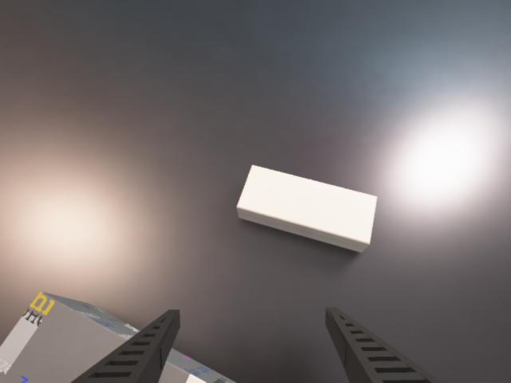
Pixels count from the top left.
Tell me whether the block @ <308, 208> sits left of the fingers.
no
Check whether pixel <138, 0> lies right of the TCP.
no
Estimate the camera's range to the block @ <308, 208>.
~25.1 cm
From the fingertips, how far forward (along the gripper axis) is pixel <138, 0>?
~31.0 cm
What's the planar correction from the current tool axis to pixel <246, 207>?
0.5 cm to the left, then 3.1 cm up
